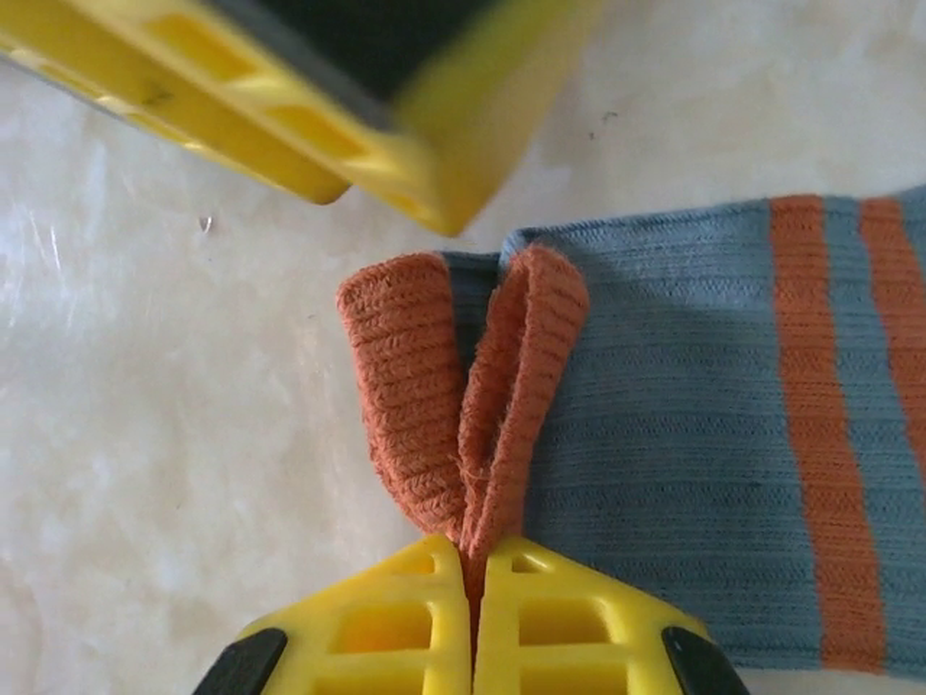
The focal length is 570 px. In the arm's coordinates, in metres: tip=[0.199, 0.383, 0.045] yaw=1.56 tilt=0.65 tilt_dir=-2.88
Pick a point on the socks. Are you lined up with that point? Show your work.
Socks: at (680, 435)
Where the gripper would land if lowered straight down: (497, 538)
Gap right in the picture ≈ 0.040 m
Gap up in the picture ≈ 0.021 m
Picture right, in the arm's axes = (cos(yaw), sin(yaw)) = (cos(1.56), sin(1.56)) = (0.011, 1.000)
Picture up, in the arm's axes = (-sin(yaw), cos(yaw)) = (-1.000, 0.011)
Move = gap right × picture right + gap up × picture up = 0.040 × (0.011, 1.000) + 0.021 × (-1.000, 0.011) = (-0.021, 0.040) m
New position = tip + move = (0.199, 0.383) + (-0.021, 0.040) = (0.178, 0.423) m
Distance to move = √((-0.021)² + 0.040²) = 0.045 m
Lined up (within 0.02 m)? 0.045 ≥ 0.02, so no
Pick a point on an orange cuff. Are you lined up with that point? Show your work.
Orange cuff: at (434, 391)
Where the gripper would land if lowered straight down: (497, 538)
Gap right in the picture ≈ -0.005 m
Gap up in the picture ≈ 0.029 m
Picture right, in the arm's axes = (cos(yaw), sin(yaw)) = (cos(1.56), sin(1.56)) = (0.011, 1.000)
Picture up, in the arm's axes = (-sin(yaw), cos(yaw)) = (-1.000, 0.011)
Move = gap right × picture right + gap up × picture up = -0.005 × (0.011, 1.000) + 0.029 × (-1.000, 0.011) = (-0.029, -0.005) m
New position = tip + move = (0.199, 0.383) + (-0.029, -0.005) = (0.170, 0.378) m
Distance to move = √((-0.029)² + (-0.005)²) = 0.029 m
Lined up (within 0.02 m)? 0.029 ≥ 0.02, so no
